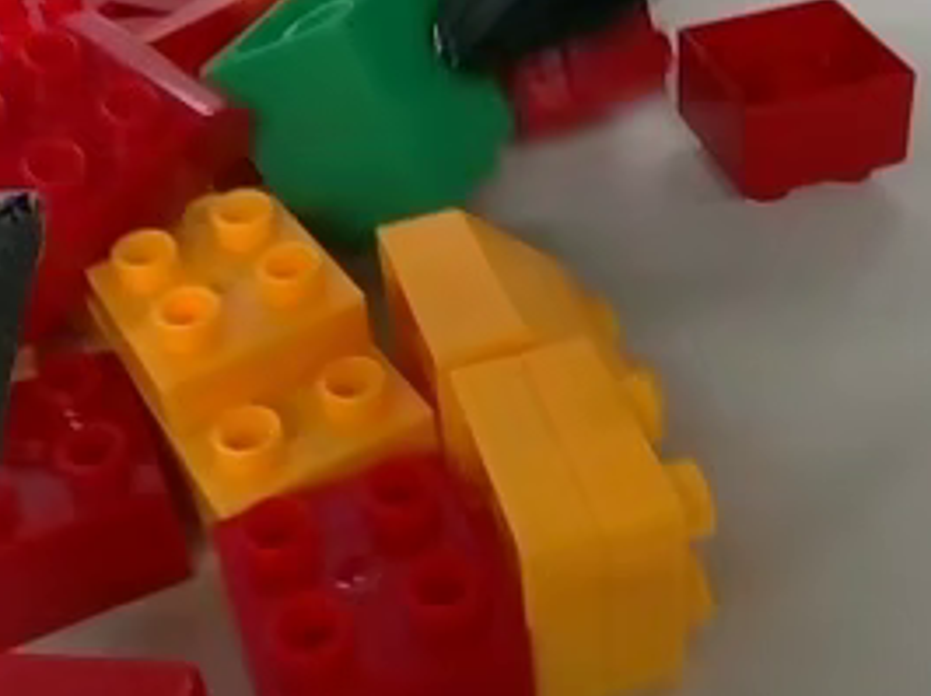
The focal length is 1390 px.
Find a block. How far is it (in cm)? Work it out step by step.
Pixel: (358, 96)
Opposite edges: (259, 166), (444, 60)
Size in pixels = √((444 − 259)² + (166 − 60)²) = 213 px
Actual size ≈ 3.5 cm
Depth = focal length × actual size / size in pixels = 1390 × 3.5 / 213 = 22.8 cm
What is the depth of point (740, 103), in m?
0.235
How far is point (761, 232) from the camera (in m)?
0.240
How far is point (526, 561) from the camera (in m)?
0.153
